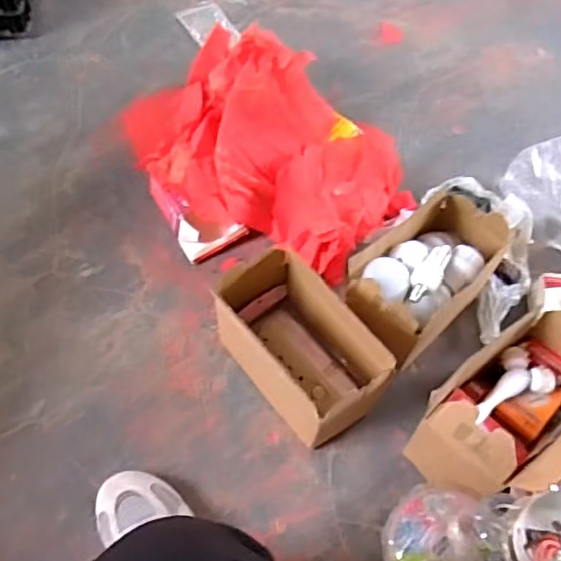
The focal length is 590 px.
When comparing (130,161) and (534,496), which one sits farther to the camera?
(130,161)

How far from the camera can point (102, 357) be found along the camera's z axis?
81.7 cm

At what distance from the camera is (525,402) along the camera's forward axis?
0.707m

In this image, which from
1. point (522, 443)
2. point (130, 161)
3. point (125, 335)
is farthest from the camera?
point (130, 161)

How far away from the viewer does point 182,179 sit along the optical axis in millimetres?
892

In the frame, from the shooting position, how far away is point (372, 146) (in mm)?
941

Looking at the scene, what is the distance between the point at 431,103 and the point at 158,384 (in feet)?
2.372

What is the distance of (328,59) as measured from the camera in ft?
3.929

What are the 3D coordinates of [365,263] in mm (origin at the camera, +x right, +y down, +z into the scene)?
(104, -20, 721)

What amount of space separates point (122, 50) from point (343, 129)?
0.485 m

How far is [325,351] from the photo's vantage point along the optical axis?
77.9 cm

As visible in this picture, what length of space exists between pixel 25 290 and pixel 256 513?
0.462 meters

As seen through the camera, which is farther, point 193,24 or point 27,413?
point 193,24

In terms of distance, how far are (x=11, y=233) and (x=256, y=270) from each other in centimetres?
43.4

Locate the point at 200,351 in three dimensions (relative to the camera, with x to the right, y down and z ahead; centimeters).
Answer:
(-11.3, 10.0, 83.4)

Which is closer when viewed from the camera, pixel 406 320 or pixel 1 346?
pixel 406 320

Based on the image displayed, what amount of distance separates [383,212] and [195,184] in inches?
11.55

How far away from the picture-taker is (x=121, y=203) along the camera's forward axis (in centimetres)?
96.5

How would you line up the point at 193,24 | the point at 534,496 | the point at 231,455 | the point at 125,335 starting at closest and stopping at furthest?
the point at 534,496 → the point at 231,455 → the point at 125,335 → the point at 193,24

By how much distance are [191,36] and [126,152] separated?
327 millimetres

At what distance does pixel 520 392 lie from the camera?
70.0 cm

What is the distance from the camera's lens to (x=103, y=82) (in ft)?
3.676

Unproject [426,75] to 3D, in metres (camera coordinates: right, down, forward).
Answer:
(0.285, -0.399, 1.149)
